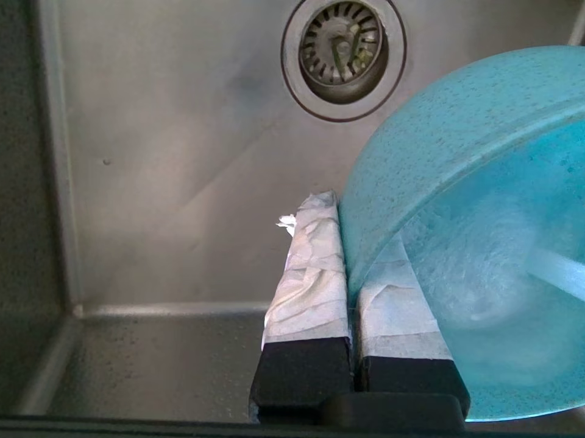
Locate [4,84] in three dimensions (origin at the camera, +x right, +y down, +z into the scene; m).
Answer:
(-0.185, -0.086, 0.256)

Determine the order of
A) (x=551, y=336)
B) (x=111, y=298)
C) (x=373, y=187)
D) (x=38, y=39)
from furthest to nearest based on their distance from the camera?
(x=111, y=298) → (x=38, y=39) → (x=551, y=336) → (x=373, y=187)

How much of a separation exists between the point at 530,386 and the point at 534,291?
43mm

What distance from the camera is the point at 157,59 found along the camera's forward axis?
1.079 feet

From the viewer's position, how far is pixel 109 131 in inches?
13.38

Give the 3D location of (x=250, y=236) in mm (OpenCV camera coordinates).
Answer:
(-42, 18, 402)

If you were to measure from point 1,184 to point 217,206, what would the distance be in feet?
0.56

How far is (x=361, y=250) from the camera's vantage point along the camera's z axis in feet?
0.35

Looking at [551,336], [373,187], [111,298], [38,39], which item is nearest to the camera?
[373,187]

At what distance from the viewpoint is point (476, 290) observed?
0.614 feet

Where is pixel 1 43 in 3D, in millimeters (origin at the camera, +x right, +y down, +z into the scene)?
(-183, -110, 251)

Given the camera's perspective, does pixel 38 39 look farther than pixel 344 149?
No

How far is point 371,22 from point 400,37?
0.03m

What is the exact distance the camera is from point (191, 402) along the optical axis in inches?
13.01

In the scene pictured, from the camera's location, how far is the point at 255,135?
36.7 cm

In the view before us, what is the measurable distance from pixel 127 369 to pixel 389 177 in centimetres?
33.7

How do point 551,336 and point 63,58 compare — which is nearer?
point 551,336

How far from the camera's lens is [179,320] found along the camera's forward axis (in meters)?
0.41

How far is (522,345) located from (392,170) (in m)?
0.13

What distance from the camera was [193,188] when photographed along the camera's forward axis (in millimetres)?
372

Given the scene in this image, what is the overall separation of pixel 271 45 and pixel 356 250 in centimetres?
28.5

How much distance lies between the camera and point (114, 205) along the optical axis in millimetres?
362
